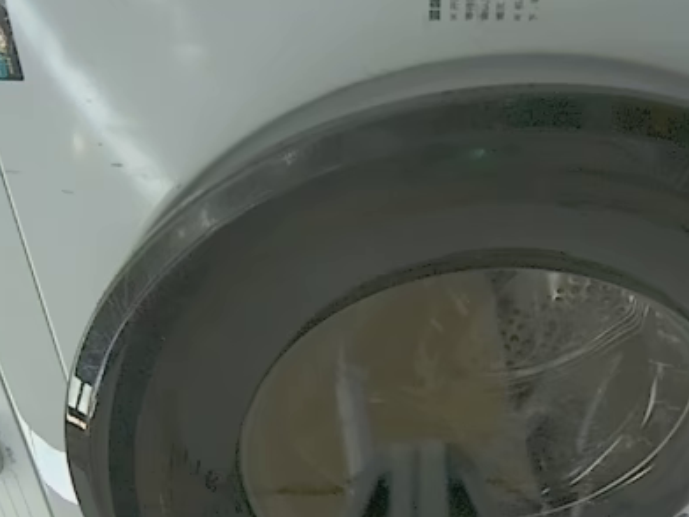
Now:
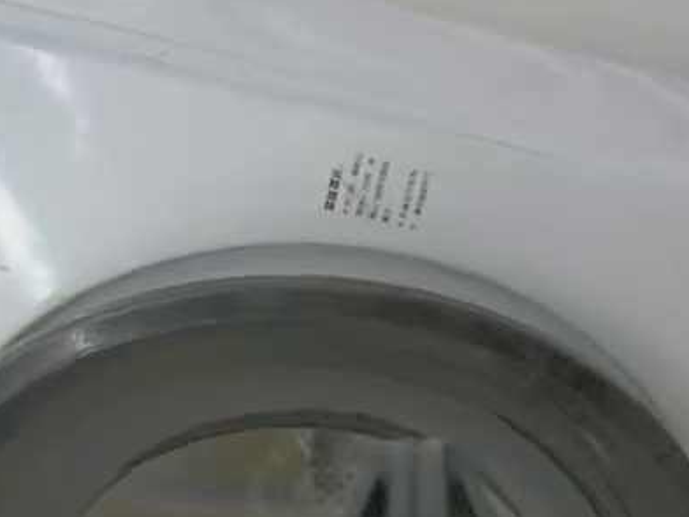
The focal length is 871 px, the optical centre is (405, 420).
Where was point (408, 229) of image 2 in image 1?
[527, 21]
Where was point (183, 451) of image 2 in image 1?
[334, 322]
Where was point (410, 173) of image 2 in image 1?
out of view
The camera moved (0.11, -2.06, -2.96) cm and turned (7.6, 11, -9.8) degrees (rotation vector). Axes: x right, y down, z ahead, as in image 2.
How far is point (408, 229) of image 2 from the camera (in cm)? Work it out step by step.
Same point in image 1: (527, 21)
Lens distortion: small
Corrected for the turn = (527, 21) rotated by (-7.6, -11, 9.8) degrees = (410, 169)
Shift in y = 169 − 229 = -60 px
Pixels from centre = 169 − 420 = -251 px
Depth = (focal length × move down − pixels from centre × move ahead) / shift = (871 × (-2.06) − (-251) × (-2.96)) / (-60) = (-1794.26 − 742.96) / (-60) = -2537.22 / (-60) = 42.3 cm
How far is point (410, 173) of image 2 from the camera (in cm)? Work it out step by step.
Same point in image 1: out of view, so can't triangulate
Estimated depth ≈ 40.3 cm
